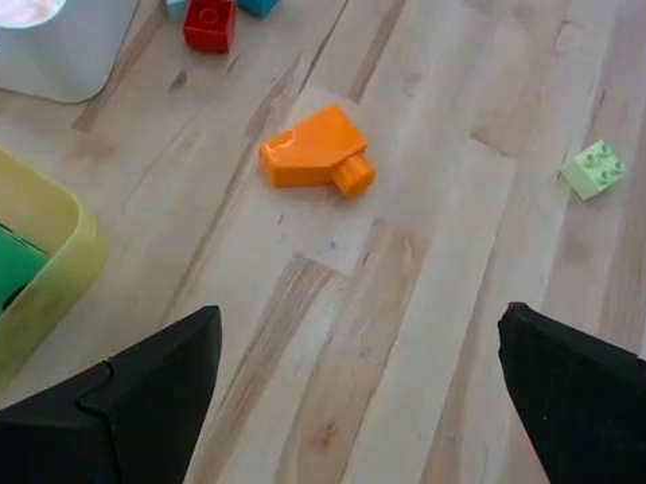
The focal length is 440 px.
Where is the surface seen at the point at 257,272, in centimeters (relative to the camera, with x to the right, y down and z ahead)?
(-4.3, 2.0, 28.9)

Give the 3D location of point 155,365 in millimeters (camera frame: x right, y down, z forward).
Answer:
(-28, 21, 73)

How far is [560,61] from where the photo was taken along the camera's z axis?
37.4cm

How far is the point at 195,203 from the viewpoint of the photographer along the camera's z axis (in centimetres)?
29.6

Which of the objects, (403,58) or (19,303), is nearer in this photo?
(19,303)

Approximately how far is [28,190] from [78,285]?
3.05 inches

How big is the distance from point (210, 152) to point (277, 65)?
0.09 m

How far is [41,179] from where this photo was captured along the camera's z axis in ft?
0.78

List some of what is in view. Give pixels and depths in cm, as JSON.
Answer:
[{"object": "orange brick", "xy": [316, 149], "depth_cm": 28.6}]

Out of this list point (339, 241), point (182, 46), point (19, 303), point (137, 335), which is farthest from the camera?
point (182, 46)

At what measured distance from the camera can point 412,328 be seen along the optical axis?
11.48 inches

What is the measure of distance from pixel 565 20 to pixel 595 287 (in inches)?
9.45

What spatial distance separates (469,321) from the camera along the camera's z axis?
0.978 feet

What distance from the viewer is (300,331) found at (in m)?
0.28

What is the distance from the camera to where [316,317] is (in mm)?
285

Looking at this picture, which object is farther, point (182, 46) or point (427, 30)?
point (427, 30)

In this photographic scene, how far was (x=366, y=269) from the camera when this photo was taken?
0.30m

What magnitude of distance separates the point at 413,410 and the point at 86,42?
0.31m
